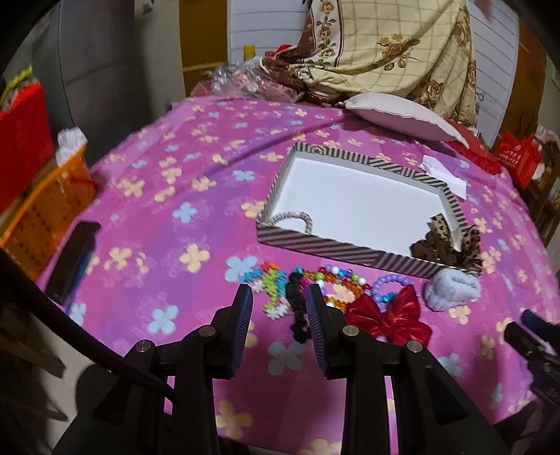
**Question:** How far off is the point at (283,327) from the point at (205,120) in cm?
**Answer:** 61

**Question:** Camera-to-striped box located at (336,247) range in cm?
**Answer:** 24

**Question:** Depth ordering question: the black scrunchie located at (298,308) in front of the point at (205,120) relative to the camera? Return a boolean.
**Answer:** True

**Question:** How far does the point at (184,281) lie from the point of view of this shot in cm?
**Answer:** 23

